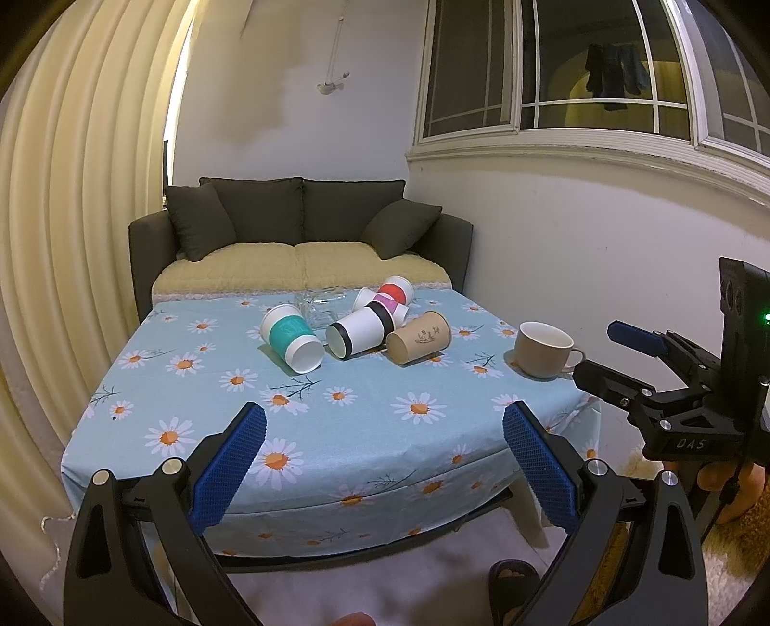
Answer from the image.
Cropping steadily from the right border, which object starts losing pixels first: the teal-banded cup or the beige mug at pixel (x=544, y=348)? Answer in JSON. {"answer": "the beige mug"}
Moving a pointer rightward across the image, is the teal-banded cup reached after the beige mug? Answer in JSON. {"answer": "no"}
